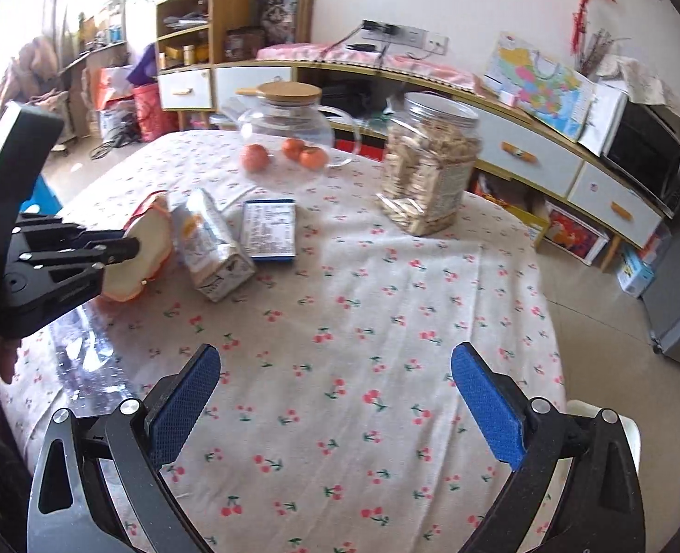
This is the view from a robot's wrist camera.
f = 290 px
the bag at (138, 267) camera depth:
20 centimetres
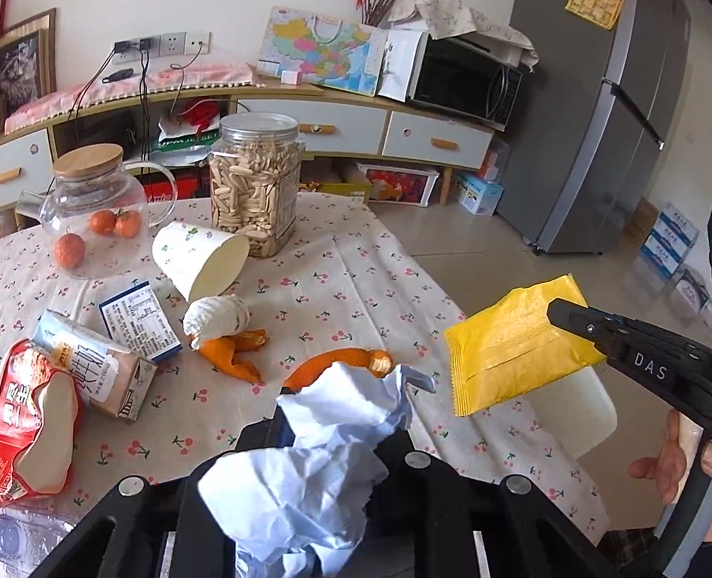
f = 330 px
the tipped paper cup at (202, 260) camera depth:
27 centimetres
